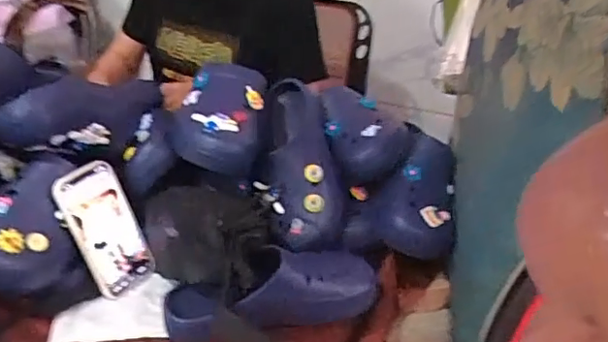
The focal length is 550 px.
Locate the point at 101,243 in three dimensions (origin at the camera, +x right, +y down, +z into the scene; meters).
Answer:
(-0.254, 0.091, 0.686)

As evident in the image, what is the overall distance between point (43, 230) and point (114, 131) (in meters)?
0.179

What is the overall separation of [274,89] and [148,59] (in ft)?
1.968

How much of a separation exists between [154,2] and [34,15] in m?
0.864

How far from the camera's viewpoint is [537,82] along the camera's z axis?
1.960ft

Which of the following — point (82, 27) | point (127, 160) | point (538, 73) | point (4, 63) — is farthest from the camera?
point (82, 27)

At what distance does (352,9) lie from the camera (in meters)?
1.461

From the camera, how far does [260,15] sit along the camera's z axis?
140.6cm

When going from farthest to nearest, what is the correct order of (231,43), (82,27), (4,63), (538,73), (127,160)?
(82,27) → (231,43) → (127,160) → (4,63) → (538,73)

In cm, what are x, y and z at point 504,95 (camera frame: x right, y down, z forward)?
(24.8, -9.3, 67.5)

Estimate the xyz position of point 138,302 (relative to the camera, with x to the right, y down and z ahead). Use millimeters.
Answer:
(-214, 170, 706)

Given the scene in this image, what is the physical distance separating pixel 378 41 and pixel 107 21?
116.6cm

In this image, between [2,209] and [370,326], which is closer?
[2,209]

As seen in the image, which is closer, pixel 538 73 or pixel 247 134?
pixel 538 73

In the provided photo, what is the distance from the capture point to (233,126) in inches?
27.69

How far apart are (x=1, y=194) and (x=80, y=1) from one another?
1678mm

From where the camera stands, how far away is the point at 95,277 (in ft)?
2.261

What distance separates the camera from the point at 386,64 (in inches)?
71.40

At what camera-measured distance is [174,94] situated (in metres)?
1.099

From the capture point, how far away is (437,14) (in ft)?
4.423

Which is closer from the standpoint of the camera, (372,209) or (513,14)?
(513,14)

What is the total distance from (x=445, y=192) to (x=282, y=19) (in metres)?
0.823

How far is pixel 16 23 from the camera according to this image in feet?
5.997
